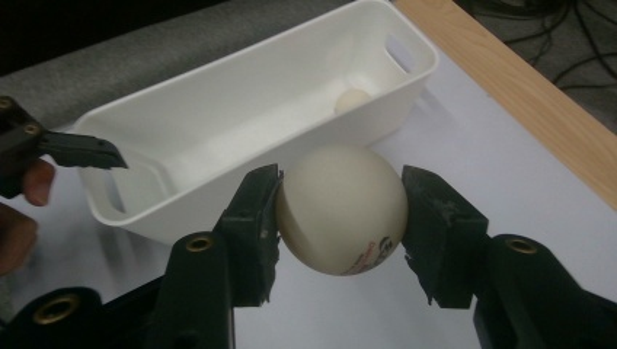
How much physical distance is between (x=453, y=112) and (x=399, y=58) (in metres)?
0.083

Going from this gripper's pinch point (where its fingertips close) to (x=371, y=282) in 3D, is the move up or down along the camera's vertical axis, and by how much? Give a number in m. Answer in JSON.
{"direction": "down", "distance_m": 0.084}

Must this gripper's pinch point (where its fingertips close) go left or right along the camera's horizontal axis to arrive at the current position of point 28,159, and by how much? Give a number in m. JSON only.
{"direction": "left", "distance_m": 0.168}

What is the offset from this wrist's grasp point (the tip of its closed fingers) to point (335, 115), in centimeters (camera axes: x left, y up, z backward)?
(-1.1, 5.1, -11.5)

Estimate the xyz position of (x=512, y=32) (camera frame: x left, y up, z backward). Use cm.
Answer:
(-82.1, 56.9, -124.9)

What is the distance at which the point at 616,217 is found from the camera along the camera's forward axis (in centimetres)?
28.9

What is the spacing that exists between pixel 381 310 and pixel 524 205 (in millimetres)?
169

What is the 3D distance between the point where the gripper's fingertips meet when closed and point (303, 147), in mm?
133

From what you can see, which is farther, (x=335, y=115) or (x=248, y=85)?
(x=248, y=85)

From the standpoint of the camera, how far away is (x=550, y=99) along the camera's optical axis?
0.370 m

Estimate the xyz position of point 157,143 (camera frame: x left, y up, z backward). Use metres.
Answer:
(0.137, 0.029, -0.290)

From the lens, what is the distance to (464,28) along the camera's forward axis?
42.3cm

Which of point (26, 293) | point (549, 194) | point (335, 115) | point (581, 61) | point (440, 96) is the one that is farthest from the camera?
point (581, 61)

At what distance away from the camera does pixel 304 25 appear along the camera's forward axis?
0.266 m

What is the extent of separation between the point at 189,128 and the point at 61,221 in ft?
0.495

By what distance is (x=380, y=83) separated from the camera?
1.085 feet

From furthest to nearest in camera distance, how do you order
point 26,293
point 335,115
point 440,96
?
1. point 440,96
2. point 26,293
3. point 335,115

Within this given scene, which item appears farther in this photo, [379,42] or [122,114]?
[379,42]

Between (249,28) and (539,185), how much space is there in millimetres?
1253

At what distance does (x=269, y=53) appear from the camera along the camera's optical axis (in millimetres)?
268

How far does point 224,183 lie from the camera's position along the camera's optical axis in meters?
0.221

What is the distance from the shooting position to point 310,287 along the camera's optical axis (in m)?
0.268

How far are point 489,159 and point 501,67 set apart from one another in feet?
0.503

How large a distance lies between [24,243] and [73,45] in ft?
3.741

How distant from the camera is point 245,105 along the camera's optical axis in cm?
30.7

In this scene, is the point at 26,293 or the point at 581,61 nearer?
the point at 26,293

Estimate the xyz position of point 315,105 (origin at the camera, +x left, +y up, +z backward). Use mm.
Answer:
(-9, 76, -345)
